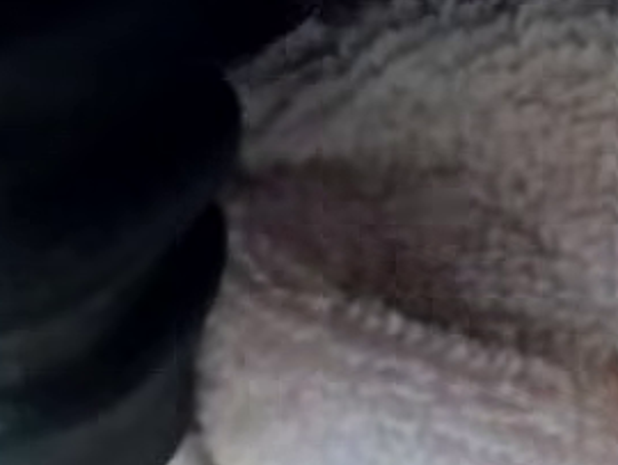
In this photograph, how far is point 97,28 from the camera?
0.194ft

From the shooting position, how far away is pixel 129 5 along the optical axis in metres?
0.060

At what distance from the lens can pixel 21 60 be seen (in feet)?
0.191

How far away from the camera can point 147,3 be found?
0.061 m

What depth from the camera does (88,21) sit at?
5.9 centimetres

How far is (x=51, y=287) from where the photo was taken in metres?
0.065
